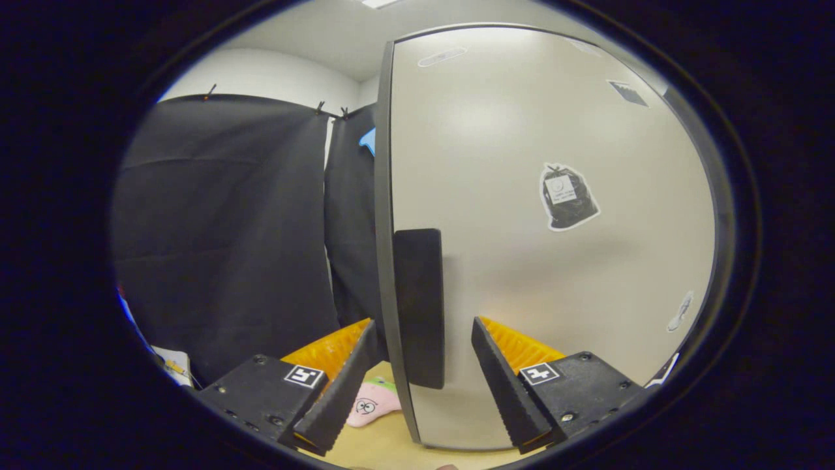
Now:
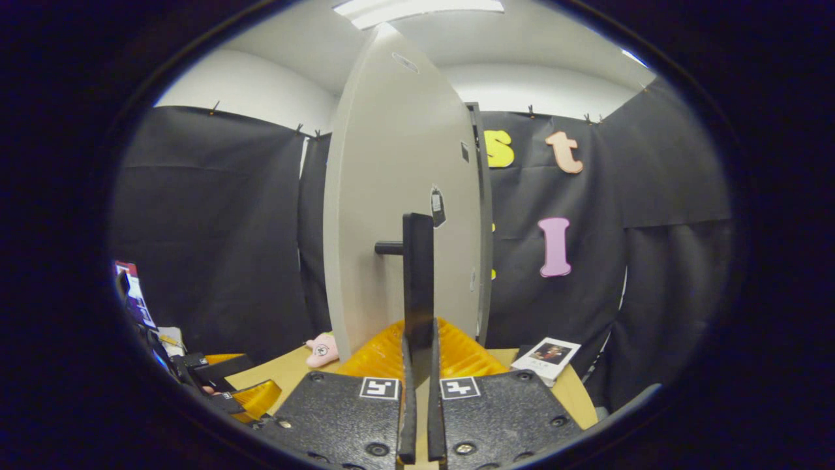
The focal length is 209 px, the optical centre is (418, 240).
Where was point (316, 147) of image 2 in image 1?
[343, 128]
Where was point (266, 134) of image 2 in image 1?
[277, 118]
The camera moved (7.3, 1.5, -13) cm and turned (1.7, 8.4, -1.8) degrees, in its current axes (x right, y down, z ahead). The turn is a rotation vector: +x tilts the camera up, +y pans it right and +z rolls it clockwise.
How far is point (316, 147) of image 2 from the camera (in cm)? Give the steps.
In image 1: (343, 128)
Lens distortion: too large to triangulate
Estimated depth ≈ 61.8 cm
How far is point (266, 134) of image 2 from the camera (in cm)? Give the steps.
In image 1: (277, 118)
Lens distortion: too large to triangulate
Estimated depth ≈ 43.6 cm
